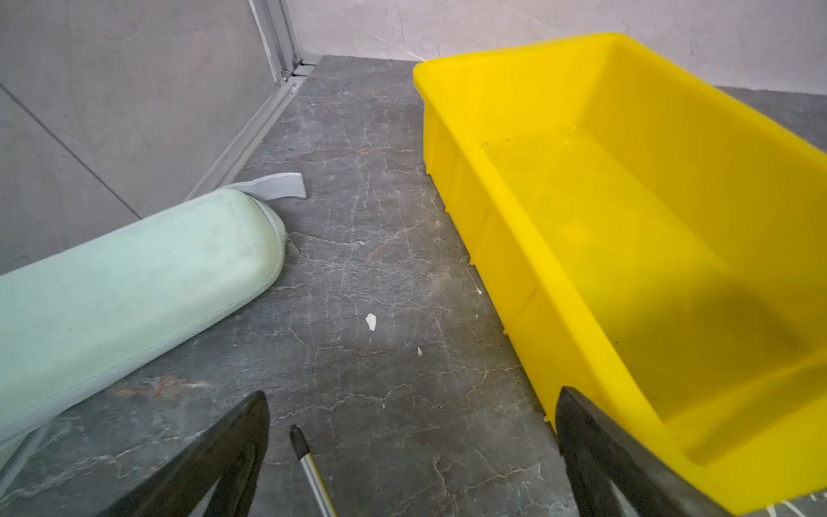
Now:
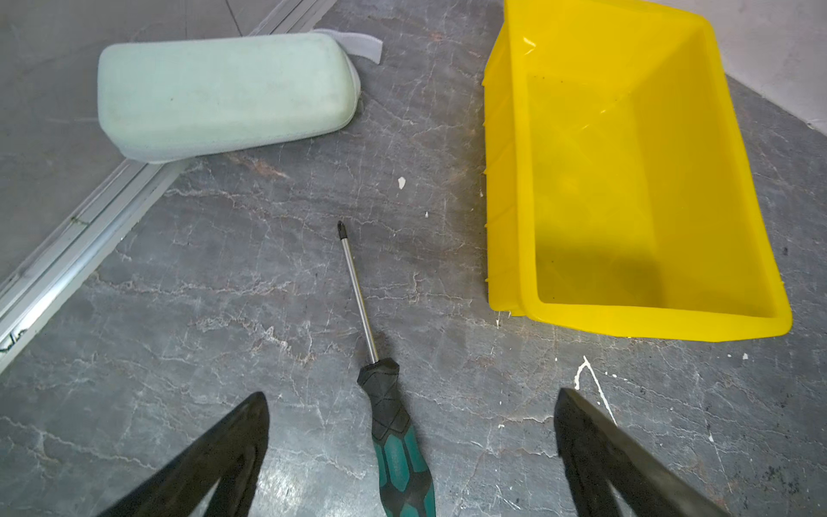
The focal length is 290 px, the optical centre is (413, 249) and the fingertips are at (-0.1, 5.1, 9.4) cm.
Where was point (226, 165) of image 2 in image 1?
[109, 408]
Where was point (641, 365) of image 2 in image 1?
out of view
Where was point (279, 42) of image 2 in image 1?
[165, 217]
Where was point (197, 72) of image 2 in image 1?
[41, 297]
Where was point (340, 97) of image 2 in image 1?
[254, 249]
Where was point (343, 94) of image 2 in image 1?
[259, 244]
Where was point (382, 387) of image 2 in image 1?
out of view
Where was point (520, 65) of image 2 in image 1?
[465, 136]
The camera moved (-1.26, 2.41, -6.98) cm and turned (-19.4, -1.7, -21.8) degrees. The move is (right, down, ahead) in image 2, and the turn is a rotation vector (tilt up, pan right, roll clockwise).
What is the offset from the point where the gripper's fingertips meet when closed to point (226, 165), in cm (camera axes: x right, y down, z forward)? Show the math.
Same point in image 1: (109, 408)
Lens distortion: small
Without the rotation = (109, 408) rotated by (19.4, 1.7, 21.8) degrees = (125, 189)
Parallax in x = 125 - 226 = -101 px
Pixels from centre = 125 - 413 = -288 px
Depth = (focal length × move right - pixels from centre × move ahead) / parallax = (290 × (-1.26) - (-288) × (-6.98)) / (-101) = (-365.4 - 2010.24) / (-101) = -2375.64 / (-101) = 23.5 cm
Right of the camera ≈ -15.1 cm
Down from the camera ≈ -6.4 cm
Offset = (right, down, depth) - fingertips = (-15.1, -6.4, 23.5) - (-0.1, 5.1, 9.4) = (-15.0, -11.5, 14.1) cm
Would closing now pinch that exact spot? no
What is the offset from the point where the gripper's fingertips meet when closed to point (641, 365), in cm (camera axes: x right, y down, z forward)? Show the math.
Same point in image 1: out of view, so can't triangulate
Estimated depth ≈ 23.8 cm
Right of the camera ≈ 18.8 cm
Down from the camera ≈ 9.0 cm
Offset = (right, down, depth) - fingertips = (18.8, 9.0, 23.8) - (-0.1, 5.1, 9.4) = (18.9, 3.9, 14.4) cm
Would closing now pinch that exact spot? no
